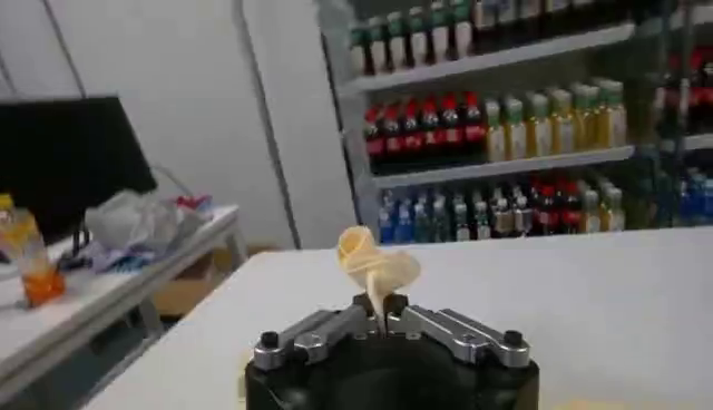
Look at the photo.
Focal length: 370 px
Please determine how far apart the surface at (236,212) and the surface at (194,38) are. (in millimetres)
1417 mm.
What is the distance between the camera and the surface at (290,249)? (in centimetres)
231 cm.
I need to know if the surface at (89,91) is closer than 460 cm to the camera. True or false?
True.
